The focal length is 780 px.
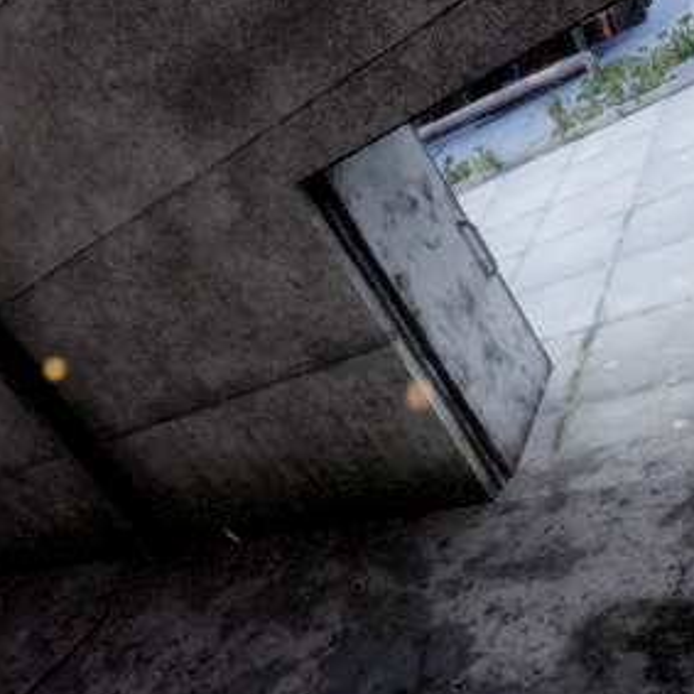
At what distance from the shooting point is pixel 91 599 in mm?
6541

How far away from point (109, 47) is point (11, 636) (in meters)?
5.42

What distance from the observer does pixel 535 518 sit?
14.7 feet

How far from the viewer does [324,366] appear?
15.4ft

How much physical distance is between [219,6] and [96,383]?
2979 millimetres

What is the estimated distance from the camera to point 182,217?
14.6ft

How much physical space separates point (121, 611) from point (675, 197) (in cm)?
588

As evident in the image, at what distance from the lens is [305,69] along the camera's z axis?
12.2 ft

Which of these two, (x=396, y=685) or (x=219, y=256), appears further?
(x=219, y=256)

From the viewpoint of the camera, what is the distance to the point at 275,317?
463 centimetres

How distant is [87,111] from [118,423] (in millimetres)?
2455

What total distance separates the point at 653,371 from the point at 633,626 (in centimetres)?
215

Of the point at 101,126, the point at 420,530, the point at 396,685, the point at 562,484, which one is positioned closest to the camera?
the point at 396,685

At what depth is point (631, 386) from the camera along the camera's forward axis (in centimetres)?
531

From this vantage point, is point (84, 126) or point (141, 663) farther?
point (141, 663)

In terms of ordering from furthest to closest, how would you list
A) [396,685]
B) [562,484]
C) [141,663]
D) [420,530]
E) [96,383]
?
[96,383]
[141,663]
[420,530]
[562,484]
[396,685]

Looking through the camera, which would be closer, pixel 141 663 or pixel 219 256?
pixel 219 256

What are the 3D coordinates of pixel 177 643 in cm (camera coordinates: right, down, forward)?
(-119, 206, 524)

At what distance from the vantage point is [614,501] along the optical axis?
430 cm

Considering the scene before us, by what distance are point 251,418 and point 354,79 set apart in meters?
2.37

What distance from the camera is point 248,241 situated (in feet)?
14.4

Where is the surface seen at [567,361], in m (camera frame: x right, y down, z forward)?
(1.51, 0.12, 5.99)

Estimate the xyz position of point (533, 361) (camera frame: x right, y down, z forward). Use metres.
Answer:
(1.19, 0.11, 5.58)
